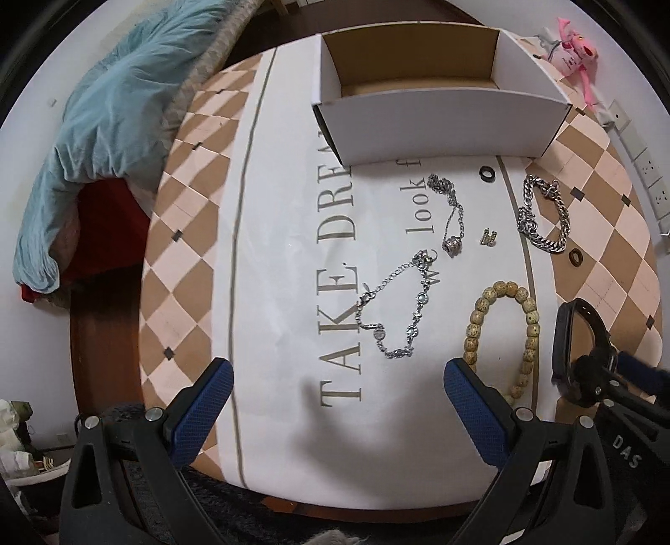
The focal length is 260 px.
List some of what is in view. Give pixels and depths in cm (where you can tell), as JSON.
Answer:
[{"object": "white cloth", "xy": [284, 209], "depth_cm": 19.6}, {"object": "thin chain bracelet", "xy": [393, 310]}, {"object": "cardboard box", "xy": [440, 122], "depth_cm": 13.3}]

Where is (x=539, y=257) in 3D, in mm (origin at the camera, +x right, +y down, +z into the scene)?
(144, -19, 140)

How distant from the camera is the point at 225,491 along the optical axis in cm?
16.7

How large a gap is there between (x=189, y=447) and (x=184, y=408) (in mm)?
14

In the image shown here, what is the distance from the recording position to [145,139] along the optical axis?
0.832 feet

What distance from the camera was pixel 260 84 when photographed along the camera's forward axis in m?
0.248

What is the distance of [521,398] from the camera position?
127mm

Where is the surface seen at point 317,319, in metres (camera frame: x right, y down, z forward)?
(-0.013, 0.024, 0.173)

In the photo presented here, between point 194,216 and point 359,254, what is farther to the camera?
point 194,216

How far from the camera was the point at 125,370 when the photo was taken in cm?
78.6

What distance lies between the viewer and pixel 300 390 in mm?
167

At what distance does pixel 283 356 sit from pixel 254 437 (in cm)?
7.4

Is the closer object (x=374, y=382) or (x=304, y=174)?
(x=374, y=382)

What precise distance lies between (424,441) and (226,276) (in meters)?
0.194

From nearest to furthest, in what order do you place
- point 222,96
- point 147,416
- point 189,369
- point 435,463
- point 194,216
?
point 147,416
point 435,463
point 189,369
point 194,216
point 222,96

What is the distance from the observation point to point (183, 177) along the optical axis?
0.800 feet

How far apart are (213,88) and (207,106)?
2.09 inches

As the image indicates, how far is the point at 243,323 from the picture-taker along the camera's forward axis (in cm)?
18.7
